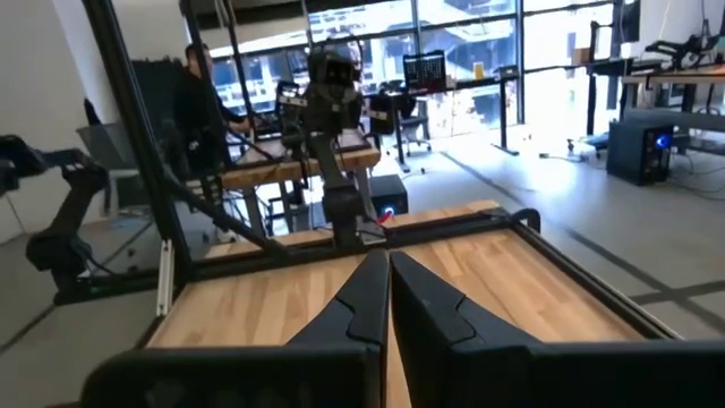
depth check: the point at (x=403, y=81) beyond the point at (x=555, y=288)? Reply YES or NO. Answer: YES.
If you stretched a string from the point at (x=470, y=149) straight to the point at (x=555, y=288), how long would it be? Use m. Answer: About 4.81 metres.
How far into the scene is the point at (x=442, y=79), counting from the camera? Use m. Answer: About 4.41 metres.
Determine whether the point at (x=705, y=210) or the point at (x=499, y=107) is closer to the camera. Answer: The point at (x=705, y=210).
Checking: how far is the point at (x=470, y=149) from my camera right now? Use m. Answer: About 5.17 metres.
